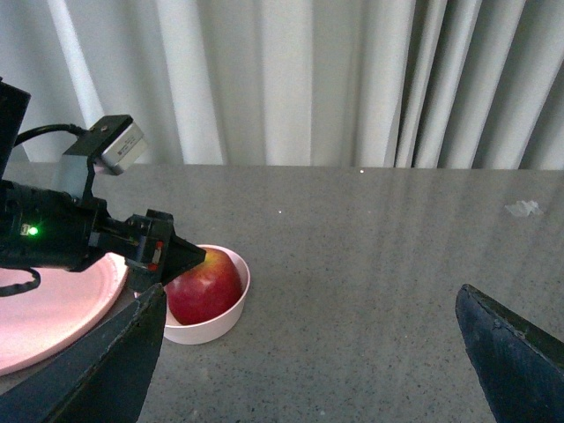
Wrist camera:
tool-frame planar gripper move to the plate at x=44, y=319 (millimetres) = left 274, then down 225
alignment offset from the gripper's centerline to the bowl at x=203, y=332 (millimetres) = left 87, then down 205
L/R of the apple w.r.t. gripper = left
forward gap from the gripper tips along the tool axis to the plate at x=44, y=319 (millimetres) = 201
forward distance from the fingertips along the tool axis to the bowl (millimetres) = 167
